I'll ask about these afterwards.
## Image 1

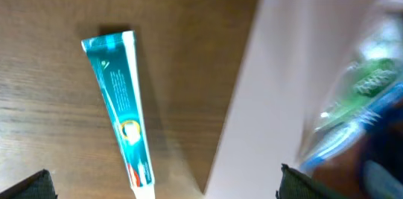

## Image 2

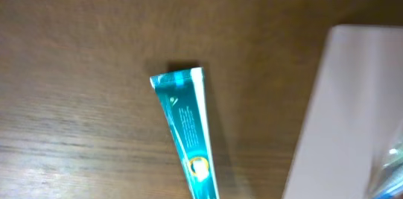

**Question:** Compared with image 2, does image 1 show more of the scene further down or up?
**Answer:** down

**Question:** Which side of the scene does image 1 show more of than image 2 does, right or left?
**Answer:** right

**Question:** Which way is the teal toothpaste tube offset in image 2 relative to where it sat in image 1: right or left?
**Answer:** right

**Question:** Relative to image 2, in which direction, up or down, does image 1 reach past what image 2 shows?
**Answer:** down

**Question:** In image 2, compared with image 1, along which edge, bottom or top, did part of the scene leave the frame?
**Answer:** bottom

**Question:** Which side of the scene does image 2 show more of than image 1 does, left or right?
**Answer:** left

